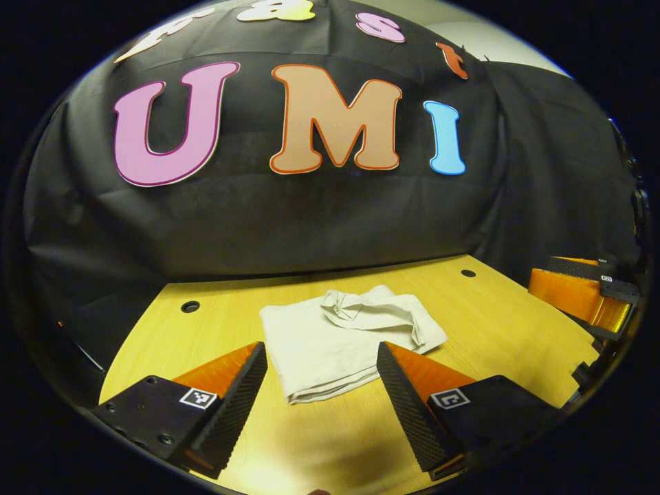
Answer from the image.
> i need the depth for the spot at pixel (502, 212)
64.5cm
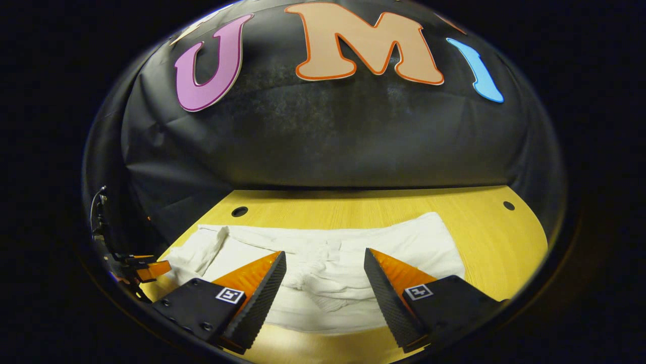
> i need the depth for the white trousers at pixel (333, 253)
25.4cm
